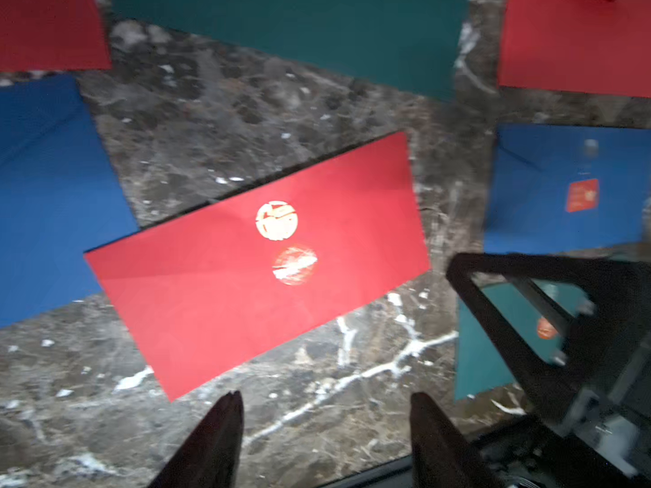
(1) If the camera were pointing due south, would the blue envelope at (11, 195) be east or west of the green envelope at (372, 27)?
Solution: east
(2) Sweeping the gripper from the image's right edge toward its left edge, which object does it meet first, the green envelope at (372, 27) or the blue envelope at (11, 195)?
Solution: the green envelope
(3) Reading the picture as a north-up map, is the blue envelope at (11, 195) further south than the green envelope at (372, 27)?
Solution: yes
